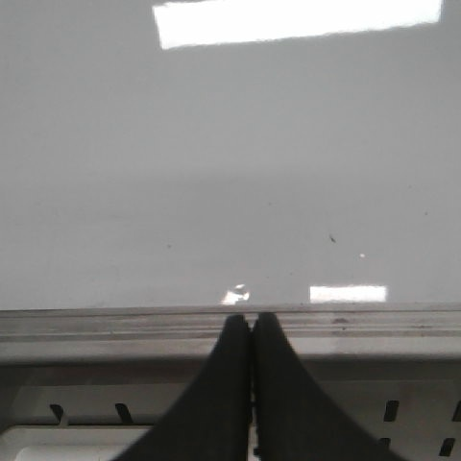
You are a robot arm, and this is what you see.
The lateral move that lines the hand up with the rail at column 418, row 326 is 6.0 cm to the right.
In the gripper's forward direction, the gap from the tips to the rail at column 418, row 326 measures 4.4 cm.
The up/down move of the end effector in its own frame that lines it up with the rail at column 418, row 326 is 2.3 cm down.
